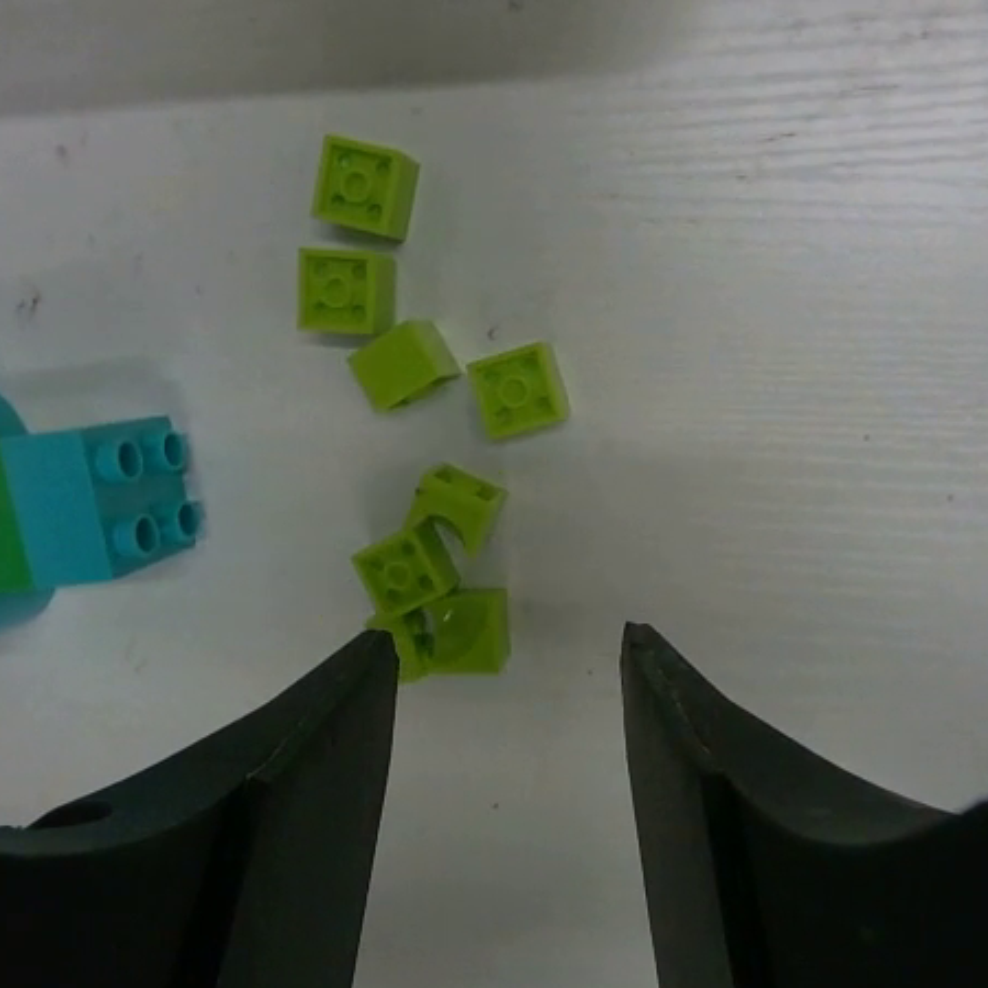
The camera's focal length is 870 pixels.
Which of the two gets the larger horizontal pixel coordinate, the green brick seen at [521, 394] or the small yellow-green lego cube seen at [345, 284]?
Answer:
the green brick
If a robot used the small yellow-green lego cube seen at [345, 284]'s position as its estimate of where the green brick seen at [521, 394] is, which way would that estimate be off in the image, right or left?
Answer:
left
